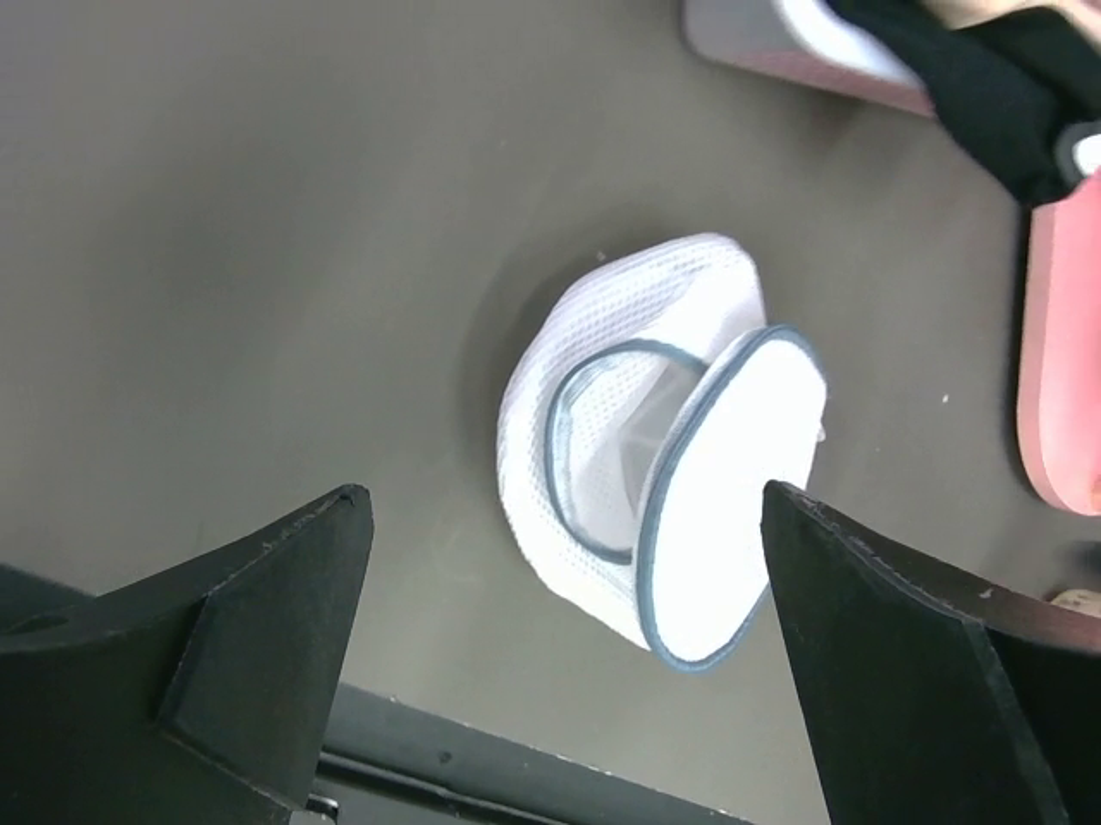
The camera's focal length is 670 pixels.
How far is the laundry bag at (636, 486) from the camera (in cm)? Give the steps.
Real span ≈ 16.2 cm
Edges: (568, 598), (759, 289)
Apparent span = √((759 − 568)² + (598 − 289)²) = 363 px
Depth = focal length × real span ÷ apparent span = 670 × 16.2 ÷ 363 = 29.9 cm
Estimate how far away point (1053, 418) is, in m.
0.455
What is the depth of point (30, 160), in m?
0.224
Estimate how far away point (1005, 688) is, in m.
0.066
